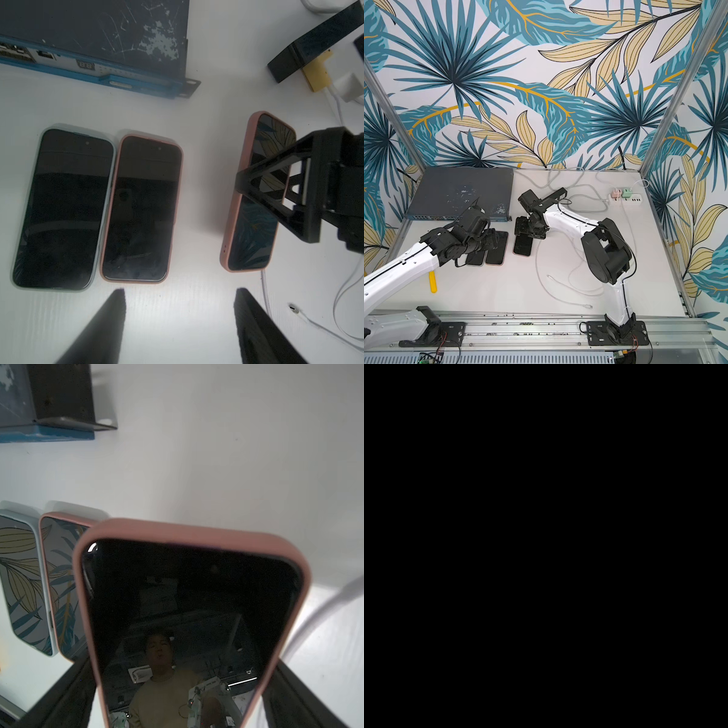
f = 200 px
How far is it, along the gripper's heading, from the fingertips to the pink-cased phone @ (257, 239), in m?
0.095
By how much, and which way, is the pink-cased phone @ (257, 239) off to the side of the gripper, in m?
right by 0.079
